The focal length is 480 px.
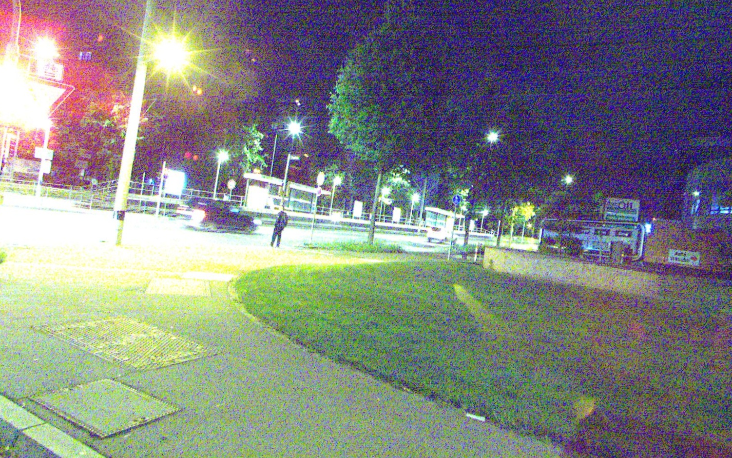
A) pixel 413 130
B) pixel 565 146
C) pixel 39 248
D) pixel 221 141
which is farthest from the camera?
pixel 565 146

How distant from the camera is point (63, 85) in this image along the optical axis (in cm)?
896

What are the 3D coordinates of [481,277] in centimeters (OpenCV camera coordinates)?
(179, 73, 752)

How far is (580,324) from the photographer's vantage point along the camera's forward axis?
19.0 ft

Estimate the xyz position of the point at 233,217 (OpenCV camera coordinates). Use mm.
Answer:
(-6855, -592, 24776)

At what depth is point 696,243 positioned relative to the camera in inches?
2178

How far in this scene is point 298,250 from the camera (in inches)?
762

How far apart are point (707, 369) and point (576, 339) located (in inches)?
47.5

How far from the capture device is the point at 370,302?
21.8ft

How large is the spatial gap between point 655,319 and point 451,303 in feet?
8.17

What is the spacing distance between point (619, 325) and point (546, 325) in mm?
863

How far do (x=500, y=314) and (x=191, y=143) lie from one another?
62.3 metres

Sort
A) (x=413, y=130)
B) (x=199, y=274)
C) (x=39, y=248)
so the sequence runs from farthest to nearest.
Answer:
(x=413, y=130)
(x=39, y=248)
(x=199, y=274)

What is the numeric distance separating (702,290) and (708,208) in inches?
1941

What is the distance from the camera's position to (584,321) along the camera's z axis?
231 inches

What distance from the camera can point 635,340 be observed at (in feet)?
17.7

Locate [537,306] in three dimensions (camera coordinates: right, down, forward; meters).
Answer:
(2.23, 0.97, 6.29)

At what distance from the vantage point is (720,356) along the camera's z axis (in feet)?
16.7

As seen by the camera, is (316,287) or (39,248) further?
(39,248)

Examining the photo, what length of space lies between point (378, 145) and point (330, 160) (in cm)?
4975

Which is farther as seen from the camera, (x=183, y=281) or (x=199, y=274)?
(x=199, y=274)

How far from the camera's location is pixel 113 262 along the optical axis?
32.2ft
